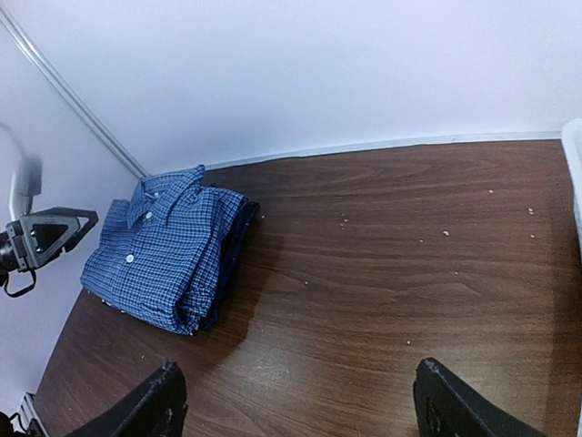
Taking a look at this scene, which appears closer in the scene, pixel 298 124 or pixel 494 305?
pixel 494 305

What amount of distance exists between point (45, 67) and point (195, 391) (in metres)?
0.844

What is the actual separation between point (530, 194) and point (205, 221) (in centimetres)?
41.9

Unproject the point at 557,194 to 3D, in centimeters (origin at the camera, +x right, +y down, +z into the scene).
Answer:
(32.5, -2.8, 28.5)

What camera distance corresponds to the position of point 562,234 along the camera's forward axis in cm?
25.7

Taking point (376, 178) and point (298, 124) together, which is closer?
point (376, 178)

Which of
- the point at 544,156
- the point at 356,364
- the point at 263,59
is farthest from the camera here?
the point at 263,59

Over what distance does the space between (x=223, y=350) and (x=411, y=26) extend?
48.5 centimetres

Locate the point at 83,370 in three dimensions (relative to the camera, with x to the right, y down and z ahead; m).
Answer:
(-0.420, 0.305, 0.457)

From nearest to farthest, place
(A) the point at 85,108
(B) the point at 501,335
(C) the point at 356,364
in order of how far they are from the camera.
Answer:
(B) the point at 501,335 → (C) the point at 356,364 → (A) the point at 85,108

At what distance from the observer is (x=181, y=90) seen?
546mm

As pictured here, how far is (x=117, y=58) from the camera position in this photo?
0.514 metres

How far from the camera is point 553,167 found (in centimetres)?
30.6

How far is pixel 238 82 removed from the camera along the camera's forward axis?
493 mm

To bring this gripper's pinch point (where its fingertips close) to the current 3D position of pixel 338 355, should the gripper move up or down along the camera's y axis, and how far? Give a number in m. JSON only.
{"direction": "down", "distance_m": 0.093}

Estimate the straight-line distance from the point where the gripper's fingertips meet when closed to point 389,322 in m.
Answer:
0.239

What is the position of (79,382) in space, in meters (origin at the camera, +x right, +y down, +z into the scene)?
(-0.424, 0.326, 0.441)

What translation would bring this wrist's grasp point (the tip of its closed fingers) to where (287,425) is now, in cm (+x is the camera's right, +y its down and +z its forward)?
(-1.0, 16.5, 18.2)

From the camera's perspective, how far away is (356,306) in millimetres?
332

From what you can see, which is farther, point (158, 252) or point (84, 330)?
point (84, 330)

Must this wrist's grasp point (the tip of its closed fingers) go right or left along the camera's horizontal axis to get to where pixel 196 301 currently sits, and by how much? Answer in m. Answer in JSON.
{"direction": "left", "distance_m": 0.124}

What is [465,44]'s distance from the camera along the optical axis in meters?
0.314

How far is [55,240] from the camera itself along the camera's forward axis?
294 millimetres

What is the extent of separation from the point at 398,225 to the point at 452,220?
0.225 feet

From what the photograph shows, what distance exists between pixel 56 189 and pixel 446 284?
0.863 metres

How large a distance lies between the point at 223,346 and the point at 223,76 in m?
0.432

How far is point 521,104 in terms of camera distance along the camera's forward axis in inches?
13.39
